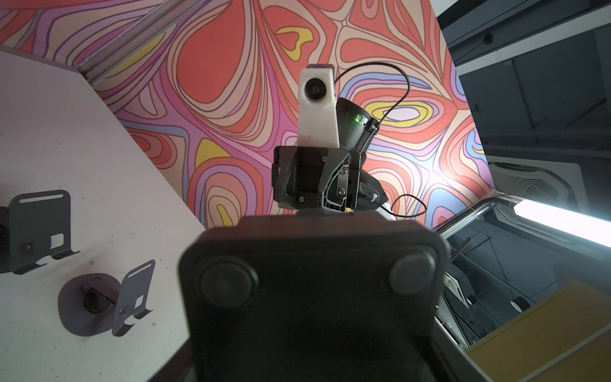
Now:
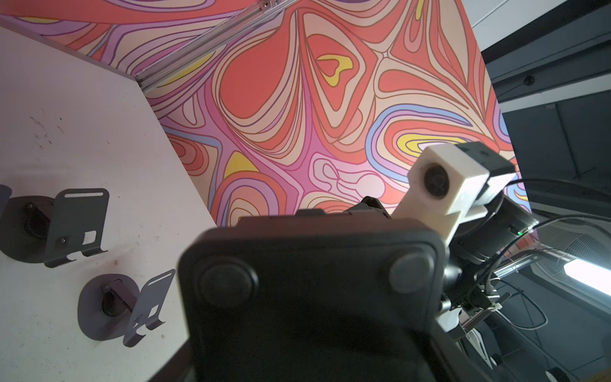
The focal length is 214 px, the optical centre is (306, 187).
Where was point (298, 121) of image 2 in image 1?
[264, 100]
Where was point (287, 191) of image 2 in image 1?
[263, 172]
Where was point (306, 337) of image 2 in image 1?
on the gripper
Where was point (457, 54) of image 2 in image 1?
[413, 17]
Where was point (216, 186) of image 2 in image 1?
[189, 177]
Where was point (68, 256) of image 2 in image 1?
[37, 261]
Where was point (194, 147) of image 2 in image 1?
[159, 139]
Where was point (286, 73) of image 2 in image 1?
[245, 50]
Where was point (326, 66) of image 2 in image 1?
[286, 39]
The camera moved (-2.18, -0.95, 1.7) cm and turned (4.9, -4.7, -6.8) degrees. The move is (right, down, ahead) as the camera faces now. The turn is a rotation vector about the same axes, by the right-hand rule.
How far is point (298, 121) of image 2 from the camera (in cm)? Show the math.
Same point in image 1: (264, 100)
Lens distortion: small
Corrected for the turn = (264, 100) rotated by (-4.9, 4.7, 6.8) degrees = (292, 118)
Disparity in x = 292 - 298 = -6 px, too small to triangulate
Estimated depth ≈ 66.5 cm
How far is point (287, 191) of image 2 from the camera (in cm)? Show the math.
Same point in image 1: (263, 172)
Lens distortion: small
Corrected for the turn = (263, 172) rotated by (-4.9, 4.7, 6.8) degrees = (282, 186)
Disparity in x = 282 - 287 = -5 px, too small to triangulate
Estimated depth ≈ 69.3 cm
